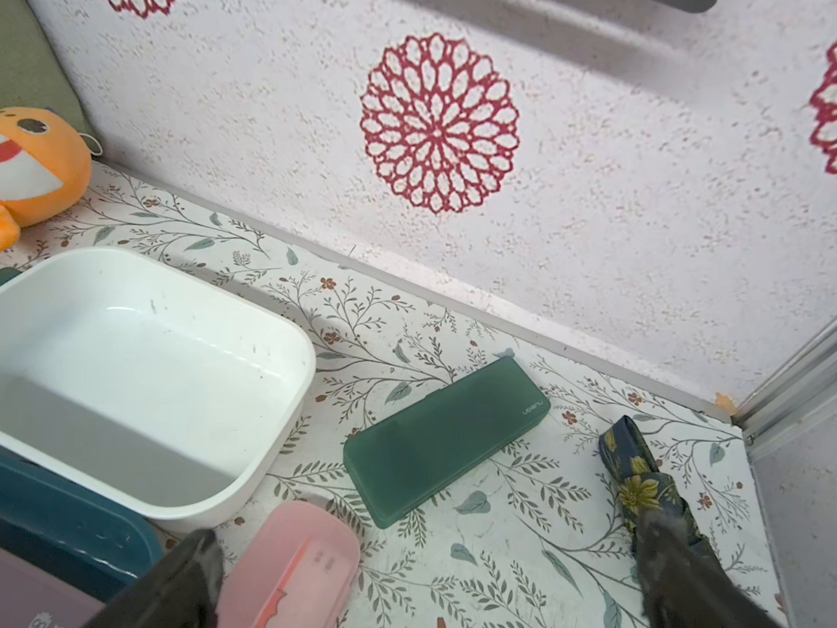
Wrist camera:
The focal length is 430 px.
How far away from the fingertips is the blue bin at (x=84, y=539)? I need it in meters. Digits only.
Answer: 0.311
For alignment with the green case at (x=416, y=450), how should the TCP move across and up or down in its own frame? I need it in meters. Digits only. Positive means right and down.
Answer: [-0.014, 0.180]
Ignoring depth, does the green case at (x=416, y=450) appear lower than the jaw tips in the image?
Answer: no
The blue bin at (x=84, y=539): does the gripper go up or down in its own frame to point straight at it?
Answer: down
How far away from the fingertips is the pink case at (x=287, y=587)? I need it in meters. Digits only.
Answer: 0.254
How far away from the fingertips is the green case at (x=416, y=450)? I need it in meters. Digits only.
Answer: 0.284
